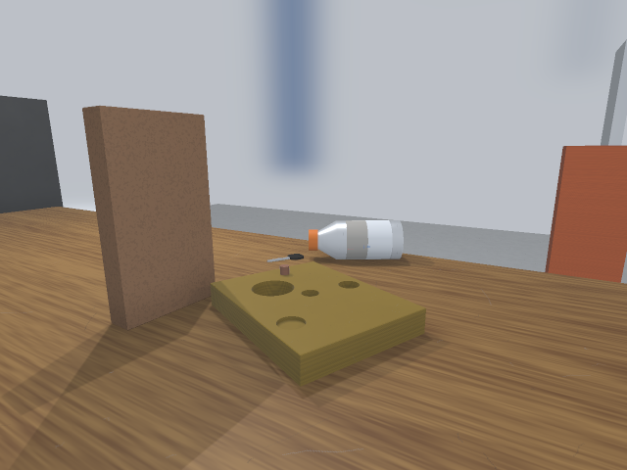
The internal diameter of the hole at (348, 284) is 2 cm.
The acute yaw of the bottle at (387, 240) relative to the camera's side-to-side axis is 0°.
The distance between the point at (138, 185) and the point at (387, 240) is 32 cm.
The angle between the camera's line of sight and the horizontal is 13°.
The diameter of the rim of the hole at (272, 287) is 4 cm.
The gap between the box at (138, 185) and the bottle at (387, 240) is 16 cm.
